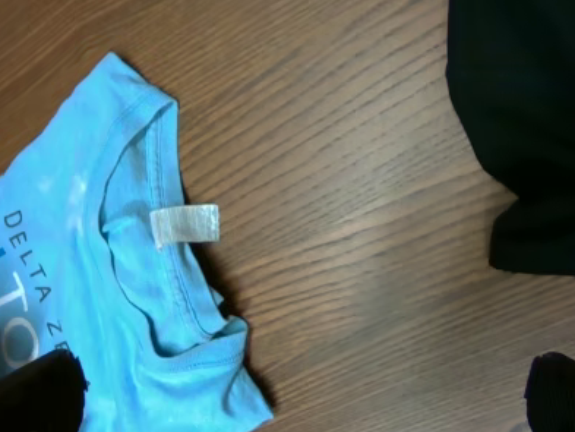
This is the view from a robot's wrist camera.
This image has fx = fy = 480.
> closer one? the spot at pixel <261, 114> / the spot at pixel <486, 155>
spot at pixel <486, 155>
> Guess how far the spot at pixel <205, 235> is from the lens. (in cm) Number only.
34.7
> distance from camera to the spot at pixel <101, 128>? (in cm) Number only.
34.8
> What distance is there between the spot at pixel <107, 299> and the spot at pixel <356, 216>? (in cm) Number only.
18.4
> What's the depth to the spot at pixel <356, 216>? (in cm) Number only.
31.9
